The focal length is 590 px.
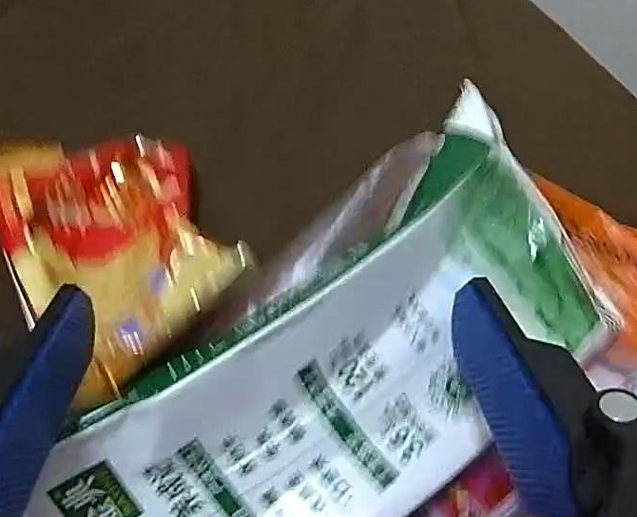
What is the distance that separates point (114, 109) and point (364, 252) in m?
0.121

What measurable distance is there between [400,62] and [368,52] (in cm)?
1.6

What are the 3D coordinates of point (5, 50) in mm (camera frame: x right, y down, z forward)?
(-118, -75, 187)

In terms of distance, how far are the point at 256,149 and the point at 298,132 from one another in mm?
20

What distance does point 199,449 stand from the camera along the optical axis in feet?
0.342

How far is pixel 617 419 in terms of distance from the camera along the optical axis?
7.7 centimetres

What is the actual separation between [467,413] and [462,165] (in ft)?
0.175

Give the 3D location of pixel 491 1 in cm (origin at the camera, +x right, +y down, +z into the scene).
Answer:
(11.1, -15.6, 32.8)

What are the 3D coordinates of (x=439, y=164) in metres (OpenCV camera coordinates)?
(0.027, -0.020, 0.127)

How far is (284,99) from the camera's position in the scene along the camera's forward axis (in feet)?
0.727

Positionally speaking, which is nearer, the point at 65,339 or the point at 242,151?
the point at 65,339

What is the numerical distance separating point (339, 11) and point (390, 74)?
1.79 inches

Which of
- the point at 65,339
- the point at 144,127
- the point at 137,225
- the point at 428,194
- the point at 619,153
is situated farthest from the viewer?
the point at 619,153

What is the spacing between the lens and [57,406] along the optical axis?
0.093m

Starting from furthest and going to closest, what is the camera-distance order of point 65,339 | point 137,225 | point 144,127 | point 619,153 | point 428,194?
1. point 619,153
2. point 144,127
3. point 137,225
4. point 428,194
5. point 65,339

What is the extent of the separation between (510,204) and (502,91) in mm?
175

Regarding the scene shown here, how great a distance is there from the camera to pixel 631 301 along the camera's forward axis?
147 mm

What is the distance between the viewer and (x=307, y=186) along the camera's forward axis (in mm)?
203

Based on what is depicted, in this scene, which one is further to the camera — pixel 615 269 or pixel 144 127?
pixel 144 127

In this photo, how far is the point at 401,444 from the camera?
0.114 meters

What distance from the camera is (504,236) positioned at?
0.124 m

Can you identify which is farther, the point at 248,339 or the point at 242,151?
the point at 242,151

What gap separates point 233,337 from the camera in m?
0.107
